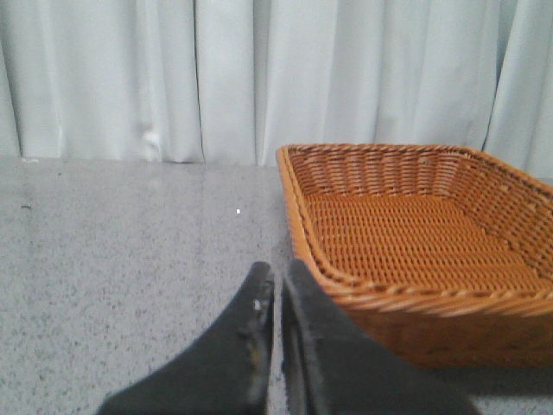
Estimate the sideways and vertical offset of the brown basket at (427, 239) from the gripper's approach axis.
right: 14.4 cm; down: 11.1 cm
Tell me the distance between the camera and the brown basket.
39.8 cm
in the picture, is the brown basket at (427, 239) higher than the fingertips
yes
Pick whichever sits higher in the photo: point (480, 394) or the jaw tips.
the jaw tips
